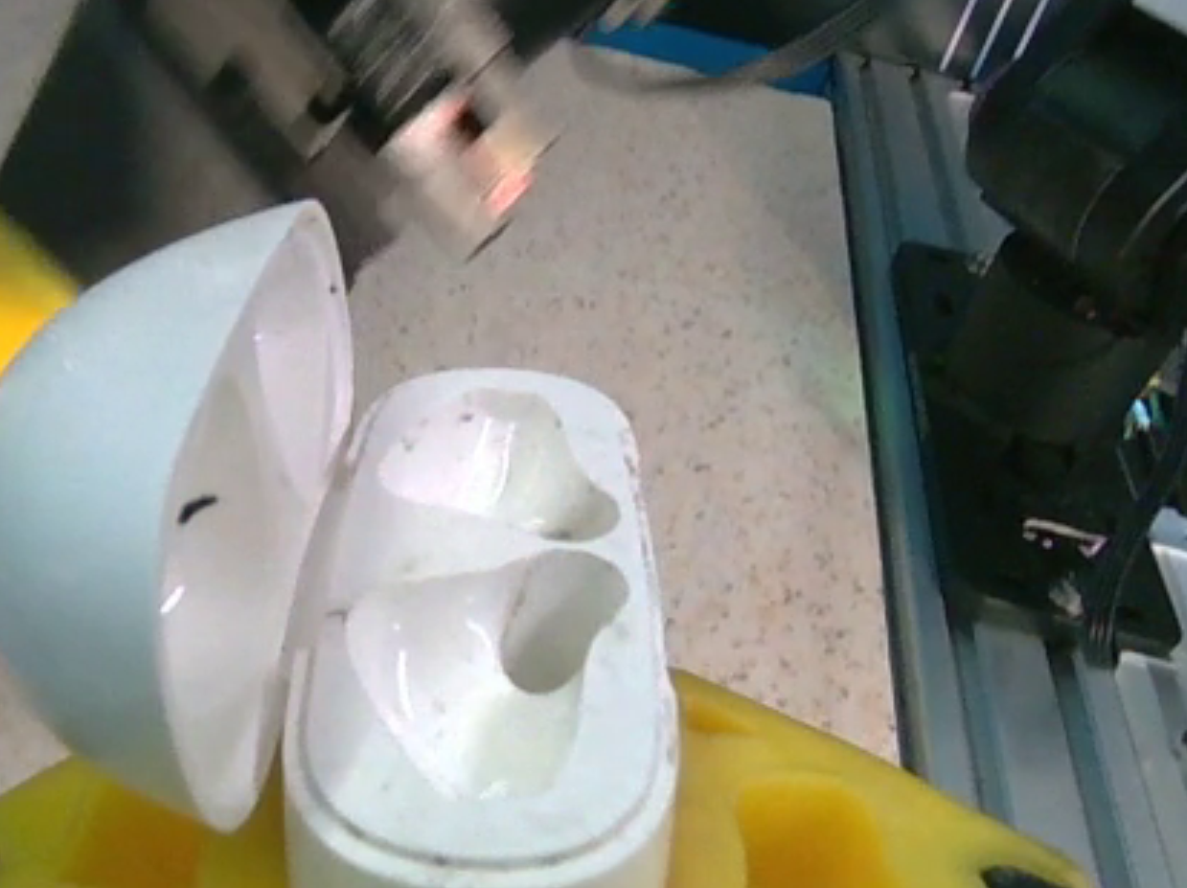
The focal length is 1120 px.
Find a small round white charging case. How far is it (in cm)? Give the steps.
Location: (222, 576)
Endpoints: (57, 317), (666, 869)
Apparent span = √((666 − 57)² + (869 − 317)²) = 822 px
True span ≈ 4.2 cm
Depth = focal length × true span / apparent span = 1120 × 4.2 / 822 = 5.7 cm
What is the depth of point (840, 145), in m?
0.577
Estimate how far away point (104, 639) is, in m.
0.050
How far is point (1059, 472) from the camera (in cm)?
37.5
